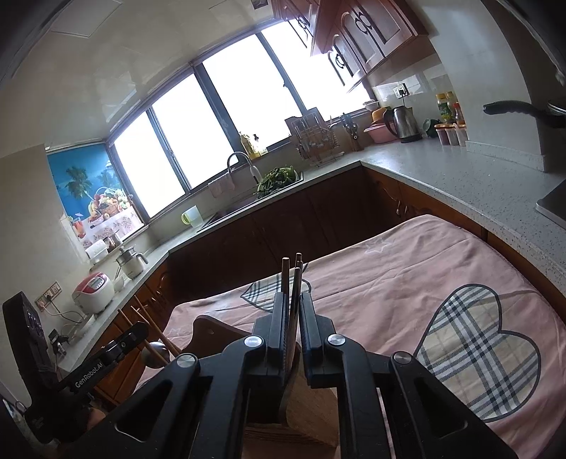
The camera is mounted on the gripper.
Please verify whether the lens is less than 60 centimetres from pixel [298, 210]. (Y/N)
N
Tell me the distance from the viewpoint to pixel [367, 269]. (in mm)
It's 410 millimetres away.
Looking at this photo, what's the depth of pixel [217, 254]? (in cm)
Somewhere near 141.0 centimetres.
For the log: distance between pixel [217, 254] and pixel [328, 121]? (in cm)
That's roughly 119.4 centimetres.
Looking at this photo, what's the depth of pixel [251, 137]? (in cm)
Roughly 163.1 centimetres.
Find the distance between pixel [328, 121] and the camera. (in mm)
About 1333 millimetres from the camera.
